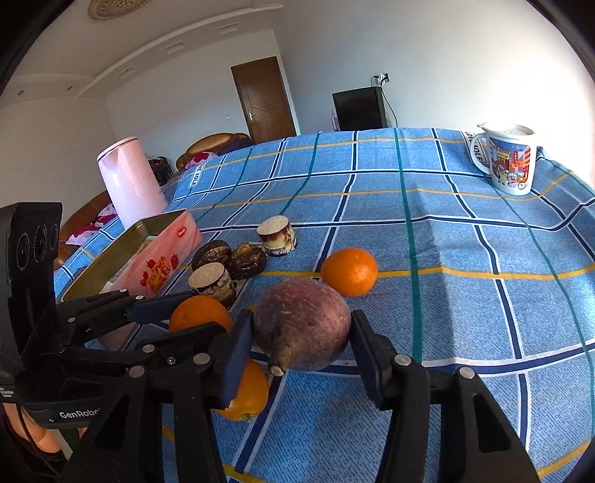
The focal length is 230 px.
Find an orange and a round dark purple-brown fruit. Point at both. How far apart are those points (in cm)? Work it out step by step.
Orange: pixel (350, 270), depth ≈ 14.7 cm
Round dark purple-brown fruit: pixel (302, 319), depth ≈ 9.5 cm
Difference in the image plane ≈ 3.6 cm
Depth difference = 14.7 − 9.5 = 5.2 cm
Total distance = √(difference in the image plane² + depth difference²) = √(3.6² + 5.2²) = 6.3 cm
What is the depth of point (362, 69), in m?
1.38
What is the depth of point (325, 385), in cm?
11.2
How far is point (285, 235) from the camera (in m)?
0.21
